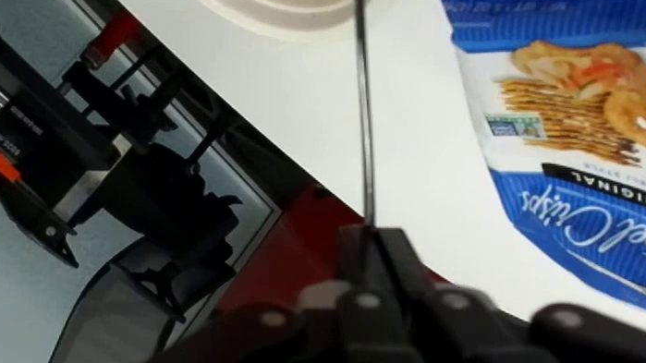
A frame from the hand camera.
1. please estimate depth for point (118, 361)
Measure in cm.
188.4 centimeters
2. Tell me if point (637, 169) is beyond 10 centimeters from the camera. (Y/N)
Y
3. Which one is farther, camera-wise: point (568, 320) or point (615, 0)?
Point (615, 0)
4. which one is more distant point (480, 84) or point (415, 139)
Point (415, 139)
